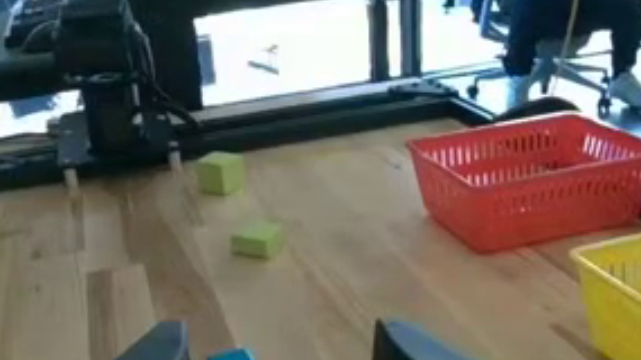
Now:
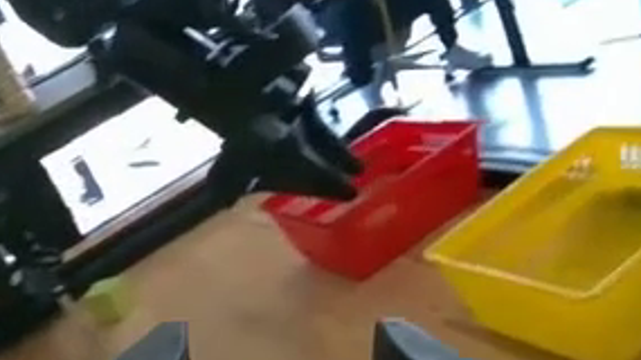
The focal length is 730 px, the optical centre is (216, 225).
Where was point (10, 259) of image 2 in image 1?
[137, 99]
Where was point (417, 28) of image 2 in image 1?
[595, 40]
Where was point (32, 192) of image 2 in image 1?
[176, 46]
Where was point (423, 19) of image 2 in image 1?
[605, 33]
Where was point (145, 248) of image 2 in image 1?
[266, 140]
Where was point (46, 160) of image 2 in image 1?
[195, 21]
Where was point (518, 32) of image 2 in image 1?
out of view
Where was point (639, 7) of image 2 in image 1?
out of view
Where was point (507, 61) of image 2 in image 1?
out of view
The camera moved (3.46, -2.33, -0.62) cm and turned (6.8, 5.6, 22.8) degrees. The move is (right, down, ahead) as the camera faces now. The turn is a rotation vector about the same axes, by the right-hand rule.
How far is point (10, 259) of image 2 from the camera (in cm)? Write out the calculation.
In image 1: (137, 99)
Lens distortion: small
Without the rotation = (137, 99) rotated by (-6.8, -5.6, -22.8) degrees = (41, 238)
Parallax in x = 41 - 10 = 31 px
Pixels from centre = 41 - 216 = -175 px
Depth = (focal length * move right - pixels from centre * move ahead) / parallax = (730 * 3.46 - (-175) * (-0.62)) / 31 = (2525.8 - 108.5) / 31 = 2417.3 / 31 = 78.0 cm
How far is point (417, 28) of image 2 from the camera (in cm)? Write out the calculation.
In image 1: (595, 40)
Lens distortion: small
Without the rotation = (595, 40) rotated by (-6.8, -5.6, -22.8) degrees = (424, 24)
Parallax in x = 424 - 417 = 7 px, too small to triangulate
Estimated depth ~ 345.0 cm
